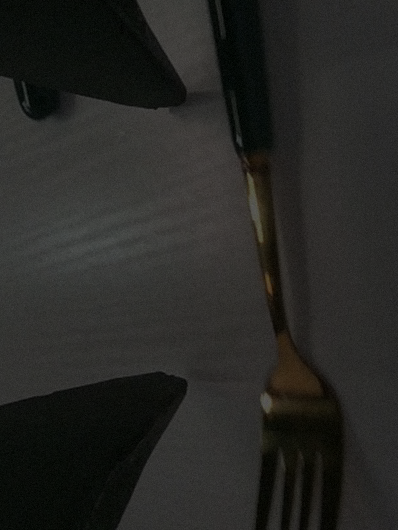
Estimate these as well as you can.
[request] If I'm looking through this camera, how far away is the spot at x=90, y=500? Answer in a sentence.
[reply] Its depth is about 83 millimetres.
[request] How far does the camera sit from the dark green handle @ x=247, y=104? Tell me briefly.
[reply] Roughly 128 millimetres.
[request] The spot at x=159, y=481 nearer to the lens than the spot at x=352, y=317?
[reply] no
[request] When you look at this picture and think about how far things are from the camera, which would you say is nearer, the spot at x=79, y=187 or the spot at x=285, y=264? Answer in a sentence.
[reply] The spot at x=285, y=264 sits closer.
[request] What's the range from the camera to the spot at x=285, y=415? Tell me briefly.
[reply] Depth: 132 millimetres.
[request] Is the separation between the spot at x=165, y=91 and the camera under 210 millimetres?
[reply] yes
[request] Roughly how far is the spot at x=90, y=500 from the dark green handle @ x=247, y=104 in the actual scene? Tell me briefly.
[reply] Looks like 95 millimetres.
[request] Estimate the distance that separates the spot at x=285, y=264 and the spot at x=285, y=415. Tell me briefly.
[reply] Roughly 39 millimetres.
